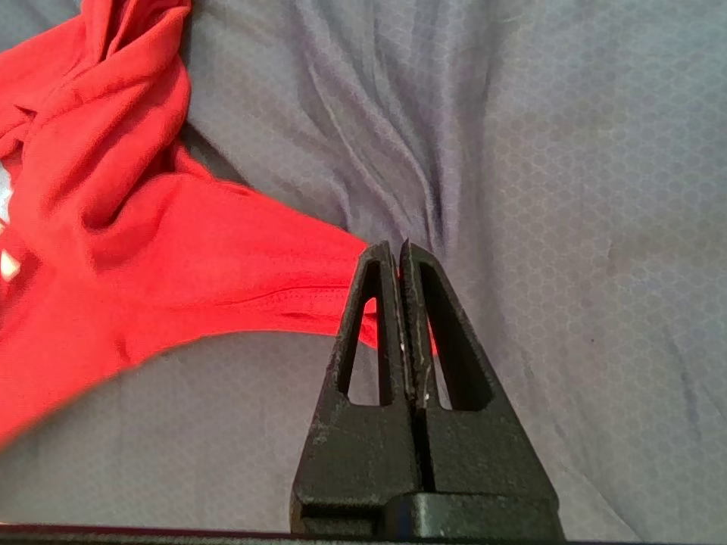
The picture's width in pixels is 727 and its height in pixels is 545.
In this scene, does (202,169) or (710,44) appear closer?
(710,44)

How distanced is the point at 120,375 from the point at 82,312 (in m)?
0.049

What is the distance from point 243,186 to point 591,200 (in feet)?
0.661

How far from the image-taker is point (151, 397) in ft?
1.050

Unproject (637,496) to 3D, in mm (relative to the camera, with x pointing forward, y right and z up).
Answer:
(247, 139, -114)

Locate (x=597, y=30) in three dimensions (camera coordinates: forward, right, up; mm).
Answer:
(264, 127, 131)

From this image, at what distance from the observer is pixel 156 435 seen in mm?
319

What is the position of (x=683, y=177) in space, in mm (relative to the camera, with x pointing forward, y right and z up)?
(246, 161, 48)

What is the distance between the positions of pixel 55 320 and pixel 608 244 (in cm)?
33.8

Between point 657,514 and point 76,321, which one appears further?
point 76,321

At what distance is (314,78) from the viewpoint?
11.74 inches

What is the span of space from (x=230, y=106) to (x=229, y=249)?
9.8 centimetres

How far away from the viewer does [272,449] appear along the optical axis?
29.8cm

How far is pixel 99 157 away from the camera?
28.8cm

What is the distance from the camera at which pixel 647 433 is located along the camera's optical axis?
24.7cm

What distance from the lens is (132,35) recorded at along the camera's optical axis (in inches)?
11.97

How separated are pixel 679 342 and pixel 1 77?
17.56 inches

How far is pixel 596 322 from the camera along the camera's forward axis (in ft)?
0.835

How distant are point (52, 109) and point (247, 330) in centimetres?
17.6

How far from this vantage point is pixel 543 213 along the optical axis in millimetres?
263
